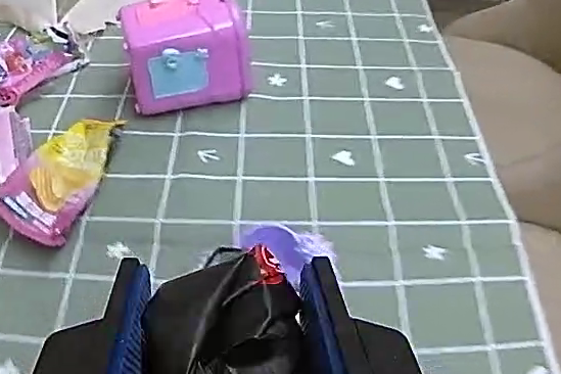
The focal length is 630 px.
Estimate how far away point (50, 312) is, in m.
0.350
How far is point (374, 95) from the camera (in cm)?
50.7
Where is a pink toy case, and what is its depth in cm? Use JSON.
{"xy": [187, 48], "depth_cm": 45.6}
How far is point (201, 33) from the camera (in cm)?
45.2
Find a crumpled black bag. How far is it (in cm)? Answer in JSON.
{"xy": [233, 344], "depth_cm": 10.0}
